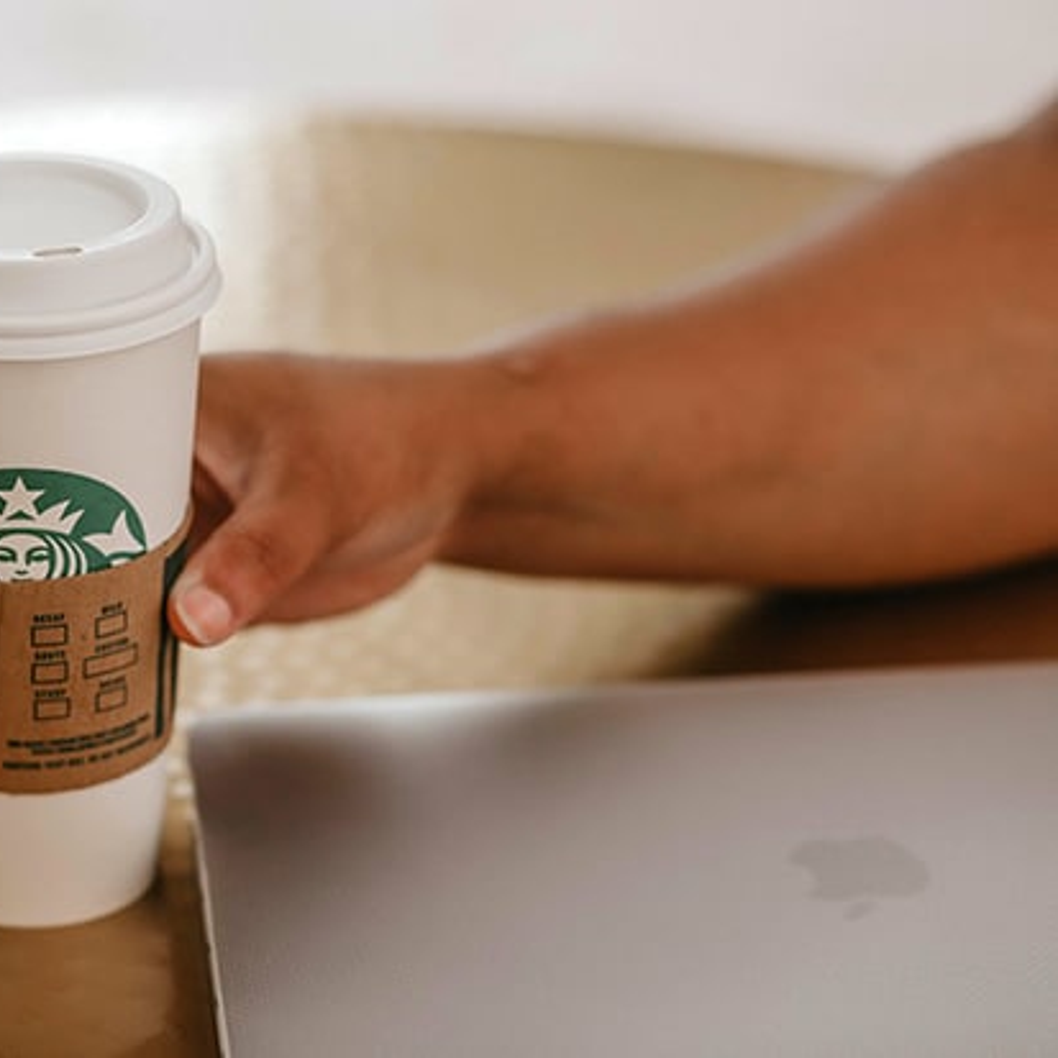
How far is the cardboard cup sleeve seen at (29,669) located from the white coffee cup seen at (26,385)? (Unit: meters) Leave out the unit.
0.079

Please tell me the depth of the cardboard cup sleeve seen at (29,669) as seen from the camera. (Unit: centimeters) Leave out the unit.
77.6

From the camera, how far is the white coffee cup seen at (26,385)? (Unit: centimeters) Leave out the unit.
73.5

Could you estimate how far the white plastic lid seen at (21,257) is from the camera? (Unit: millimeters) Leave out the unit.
718

